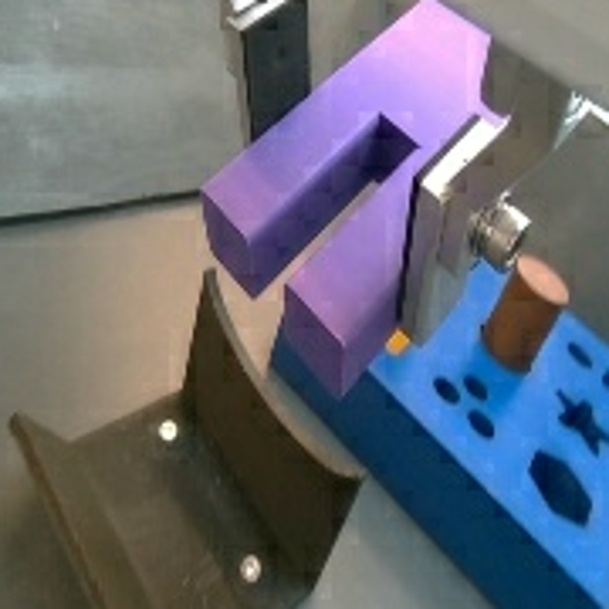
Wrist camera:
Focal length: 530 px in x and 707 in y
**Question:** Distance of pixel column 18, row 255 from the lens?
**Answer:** The photo places pixel column 18, row 255 at a depth of 0.358 m.

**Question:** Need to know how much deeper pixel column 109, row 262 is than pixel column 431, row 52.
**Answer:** Relative to the camera, pixel column 109, row 262 is deeper than pixel column 431, row 52 by 0.218 m.

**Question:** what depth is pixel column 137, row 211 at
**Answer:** From the viewpoint of this photo, pixel column 137, row 211 is 0.432 m away.

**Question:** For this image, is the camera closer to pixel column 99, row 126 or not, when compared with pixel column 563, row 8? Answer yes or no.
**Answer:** no

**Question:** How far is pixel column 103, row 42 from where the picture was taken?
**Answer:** The estimated depth of pixel column 103, row 42 from the camera is 0.424 m.

